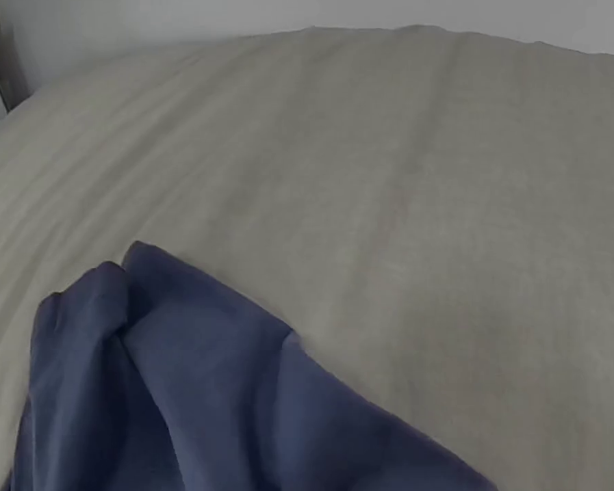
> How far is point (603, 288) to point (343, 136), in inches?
7.2 inches
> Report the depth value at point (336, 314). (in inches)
5.8 inches
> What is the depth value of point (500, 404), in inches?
4.2 inches
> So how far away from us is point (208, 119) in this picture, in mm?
326 millimeters
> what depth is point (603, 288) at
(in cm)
13.2 centimeters
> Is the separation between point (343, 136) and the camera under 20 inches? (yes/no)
Yes
